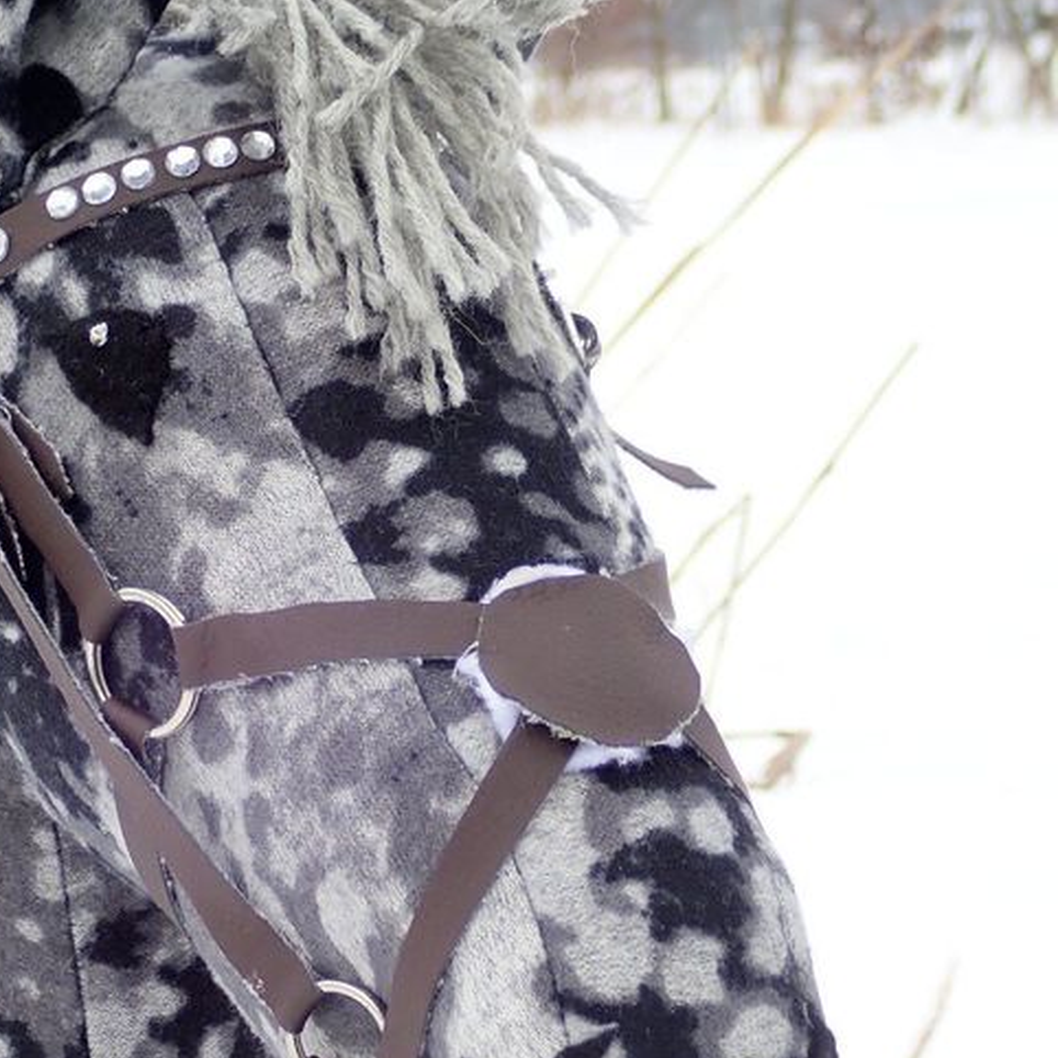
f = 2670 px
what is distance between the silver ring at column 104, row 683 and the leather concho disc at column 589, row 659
~110 mm
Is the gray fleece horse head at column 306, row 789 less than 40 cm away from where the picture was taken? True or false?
false
